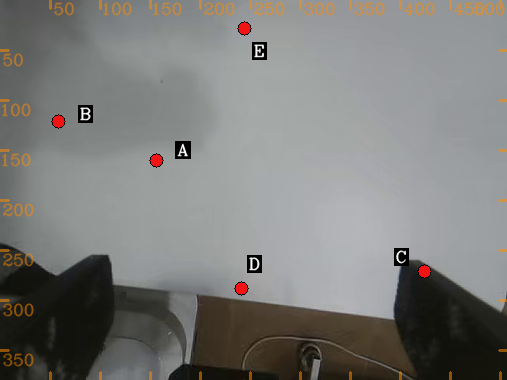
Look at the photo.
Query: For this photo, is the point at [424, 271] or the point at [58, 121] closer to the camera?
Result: The point at [424, 271].
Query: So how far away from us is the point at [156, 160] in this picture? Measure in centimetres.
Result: 34.0 cm.
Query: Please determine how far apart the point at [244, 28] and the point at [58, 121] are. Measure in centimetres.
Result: 16.9 cm.
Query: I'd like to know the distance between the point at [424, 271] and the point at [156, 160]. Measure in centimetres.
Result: 26.6 cm.
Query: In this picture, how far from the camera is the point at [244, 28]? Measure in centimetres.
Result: 34.0 cm.
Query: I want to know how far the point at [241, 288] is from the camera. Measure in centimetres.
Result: 34.4 cm.
